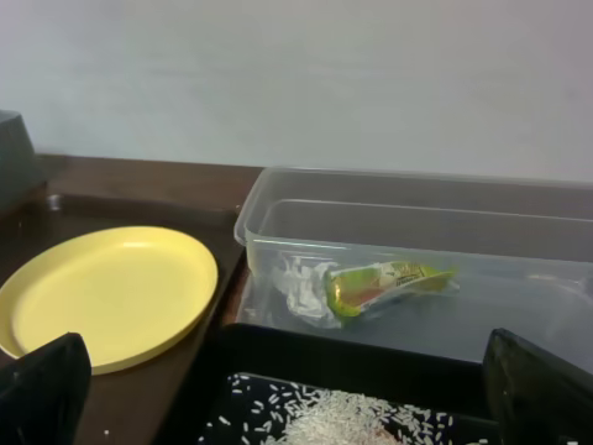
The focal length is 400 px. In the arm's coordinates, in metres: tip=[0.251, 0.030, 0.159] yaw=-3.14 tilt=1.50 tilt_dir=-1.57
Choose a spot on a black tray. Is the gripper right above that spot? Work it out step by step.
Black tray: at (277, 357)
Spot straight below the gripper: below the picture
Gap right in the picture ≈ -0.005 m
Gap up in the picture ≈ 0.133 m
Picture right, in the arm's axes = (cos(yaw), sin(yaw)) = (cos(-3.14), sin(-3.14)) = (-1.000, -0.002)
Picture up, in the arm's axes = (-sin(yaw), cos(yaw)) = (0.002, -1.000)
Move = gap right × picture right + gap up × picture up = -0.005 × (-1.000, -0.002) + 0.133 × (0.002, -1.000) = (0.005, -0.133) m
Target = tip + move = (0.251, 0.030) + (0.005, -0.133) = (0.256, -0.103) m
Length of the move = √(0.005² + (-0.133)²) = 0.133 m
Lined up (within 0.02 m)? 0.133 ≥ 0.02, so no
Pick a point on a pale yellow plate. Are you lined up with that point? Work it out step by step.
Pale yellow plate: at (117, 286)
Spot straight below the gripper: below the picture
Gap right in the picture ≈ -0.154 m
Gap up in the picture ≈ 0.229 m
Picture right, in the arm's axes = (cos(yaw), sin(yaw)) = (cos(-3.14), sin(-3.14)) = (-1.000, -0.002)
Picture up, in the arm's axes = (-sin(yaw), cos(yaw)) = (0.002, -1.000)
Move = gap right × picture right + gap up × picture up = -0.154 × (-1.000, -0.002) + 0.229 × (0.002, -1.000) = (0.154, -0.229) m
Target = tip + move = (0.251, 0.030) + (0.154, -0.229) = (0.405, -0.199) m
Length of the move = √(0.154² + (-0.229)²) = 0.276 m
Lined up (within 0.02 m)? 0.276 ≥ 0.02, so no
